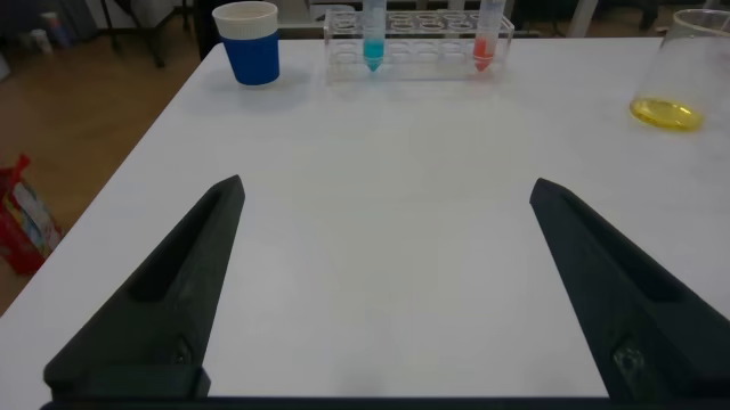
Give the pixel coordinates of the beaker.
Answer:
(684, 74)

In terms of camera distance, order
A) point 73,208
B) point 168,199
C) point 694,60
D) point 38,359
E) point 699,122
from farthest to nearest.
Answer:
point 73,208 > point 699,122 > point 694,60 > point 168,199 > point 38,359

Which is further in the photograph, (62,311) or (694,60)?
(694,60)

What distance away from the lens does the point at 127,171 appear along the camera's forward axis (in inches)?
14.21

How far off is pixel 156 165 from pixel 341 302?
245 millimetres

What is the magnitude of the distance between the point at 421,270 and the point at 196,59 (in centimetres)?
257.4

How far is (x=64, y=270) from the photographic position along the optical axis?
10.84 inches

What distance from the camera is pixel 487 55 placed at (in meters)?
0.478

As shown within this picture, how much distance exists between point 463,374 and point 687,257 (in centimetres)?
20.9

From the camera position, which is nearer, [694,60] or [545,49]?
[694,60]

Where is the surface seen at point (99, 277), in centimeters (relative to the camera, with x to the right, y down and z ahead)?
(-19.2, 5.4, 27.1)

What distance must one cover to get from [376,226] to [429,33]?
14.49 inches

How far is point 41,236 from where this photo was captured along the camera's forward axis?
109.5 cm

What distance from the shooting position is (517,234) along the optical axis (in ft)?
0.984

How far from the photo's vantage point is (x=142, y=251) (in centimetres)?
28.9

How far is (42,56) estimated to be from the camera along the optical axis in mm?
2448

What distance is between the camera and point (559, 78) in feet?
1.675

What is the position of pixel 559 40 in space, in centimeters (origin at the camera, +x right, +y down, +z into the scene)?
(33.8, -27.6, 61.5)
